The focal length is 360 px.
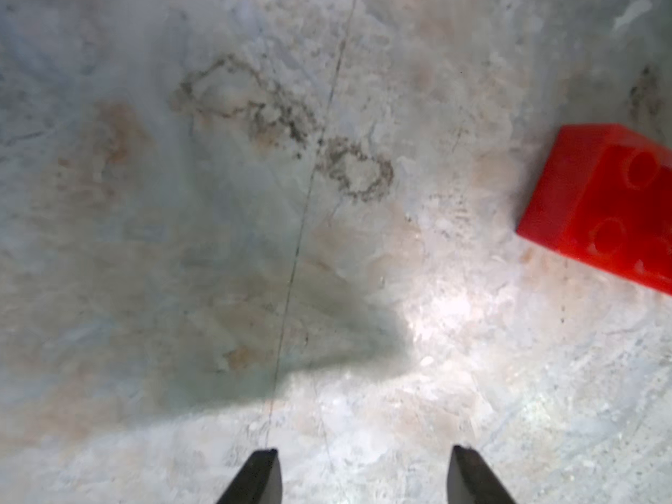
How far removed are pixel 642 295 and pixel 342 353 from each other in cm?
10.4

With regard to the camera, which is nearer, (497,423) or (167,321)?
(167,321)

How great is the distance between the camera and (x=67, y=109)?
88 mm

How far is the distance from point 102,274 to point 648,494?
0.22 metres

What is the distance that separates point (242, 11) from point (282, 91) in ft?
0.06

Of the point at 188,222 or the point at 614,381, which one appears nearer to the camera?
the point at 188,222

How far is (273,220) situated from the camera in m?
0.10

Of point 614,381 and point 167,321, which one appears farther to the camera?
point 614,381

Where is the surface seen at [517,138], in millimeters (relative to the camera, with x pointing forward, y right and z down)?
(98, 51, -29)

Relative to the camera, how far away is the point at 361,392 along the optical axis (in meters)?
0.12

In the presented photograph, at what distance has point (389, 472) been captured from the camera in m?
0.13

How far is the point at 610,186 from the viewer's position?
8.7 centimetres

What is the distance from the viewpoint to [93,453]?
0.11 meters

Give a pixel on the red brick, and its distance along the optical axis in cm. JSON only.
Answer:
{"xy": [635, 212], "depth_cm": 8.8}

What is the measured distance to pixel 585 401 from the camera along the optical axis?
0.13 m

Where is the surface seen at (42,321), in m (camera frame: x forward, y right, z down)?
(0.101, -0.077, 0.017)

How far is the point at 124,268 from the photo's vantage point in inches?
3.89

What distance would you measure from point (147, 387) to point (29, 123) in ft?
0.23
